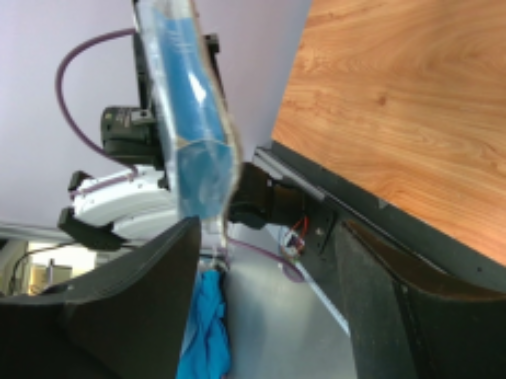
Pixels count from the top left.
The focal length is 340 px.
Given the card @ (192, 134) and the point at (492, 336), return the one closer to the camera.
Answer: the point at (492, 336)
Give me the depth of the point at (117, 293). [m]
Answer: 0.073 meters
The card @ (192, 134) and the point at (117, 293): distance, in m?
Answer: 0.058 meters
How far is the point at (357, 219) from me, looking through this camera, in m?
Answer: 0.439 meters
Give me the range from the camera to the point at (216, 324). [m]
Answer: 0.766 meters
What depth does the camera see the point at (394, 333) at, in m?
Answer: 0.078 meters
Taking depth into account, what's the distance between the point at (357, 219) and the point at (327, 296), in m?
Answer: 0.115 meters
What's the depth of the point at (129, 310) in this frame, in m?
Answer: 0.078 meters
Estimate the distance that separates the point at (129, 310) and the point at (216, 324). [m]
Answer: 0.743 meters
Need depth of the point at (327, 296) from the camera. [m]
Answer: 0.461 meters
